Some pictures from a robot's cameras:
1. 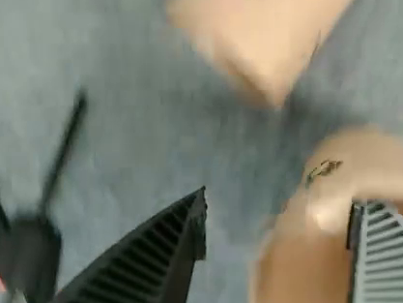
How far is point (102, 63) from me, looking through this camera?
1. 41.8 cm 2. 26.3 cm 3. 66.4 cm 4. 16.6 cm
2
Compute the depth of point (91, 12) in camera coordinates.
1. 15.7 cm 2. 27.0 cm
2
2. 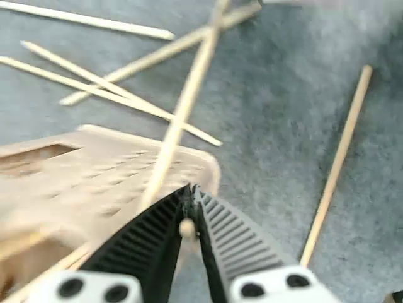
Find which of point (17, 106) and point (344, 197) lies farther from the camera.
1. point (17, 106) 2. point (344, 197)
1
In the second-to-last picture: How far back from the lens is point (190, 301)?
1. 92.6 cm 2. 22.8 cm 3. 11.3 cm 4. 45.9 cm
2
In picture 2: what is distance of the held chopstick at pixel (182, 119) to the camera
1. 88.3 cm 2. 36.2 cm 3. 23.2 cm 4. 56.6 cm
3
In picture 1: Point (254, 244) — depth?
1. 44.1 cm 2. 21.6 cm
2
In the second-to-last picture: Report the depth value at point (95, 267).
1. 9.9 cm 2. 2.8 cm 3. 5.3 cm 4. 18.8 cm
1
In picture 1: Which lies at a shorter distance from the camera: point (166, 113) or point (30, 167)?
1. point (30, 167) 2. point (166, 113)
2
